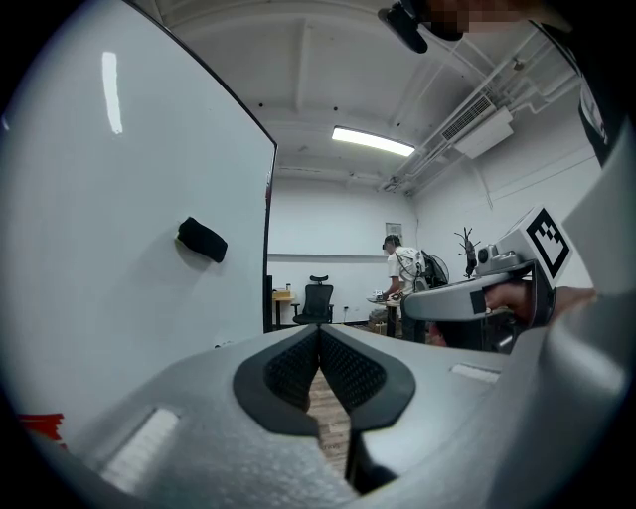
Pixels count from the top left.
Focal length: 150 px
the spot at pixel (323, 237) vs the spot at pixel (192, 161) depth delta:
2.7 meters
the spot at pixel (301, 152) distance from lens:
2.5 meters
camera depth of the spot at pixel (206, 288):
0.3 meters
